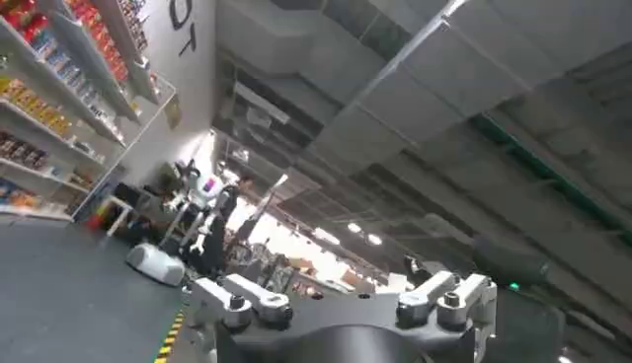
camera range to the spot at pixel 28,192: 291.4 cm.
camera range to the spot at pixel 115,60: 275.9 cm.
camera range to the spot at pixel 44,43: 195.8 cm.
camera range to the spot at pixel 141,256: 393.3 cm.
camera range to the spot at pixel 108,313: 206.7 cm.
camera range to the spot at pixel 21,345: 125.5 cm.
